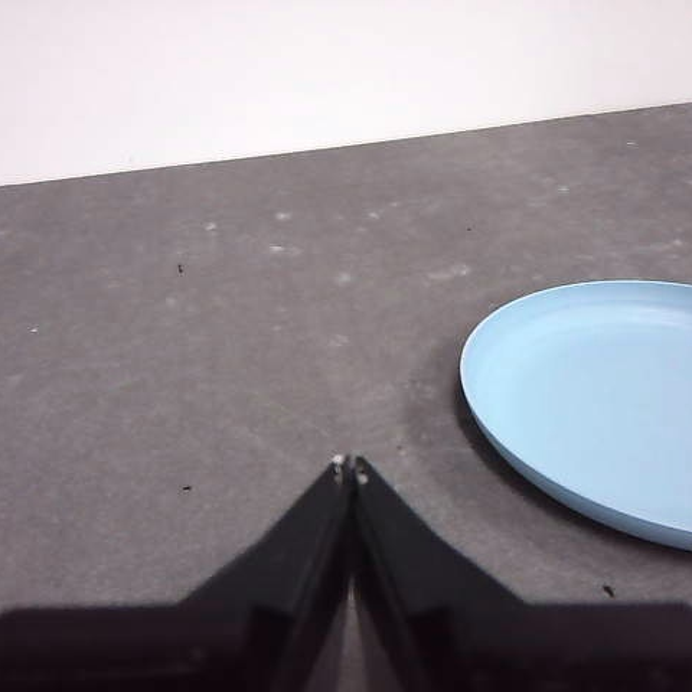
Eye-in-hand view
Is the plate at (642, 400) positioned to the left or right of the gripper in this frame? right
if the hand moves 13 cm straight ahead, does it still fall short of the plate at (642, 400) Yes
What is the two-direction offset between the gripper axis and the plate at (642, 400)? Right 14.9 cm, down 7.1 cm
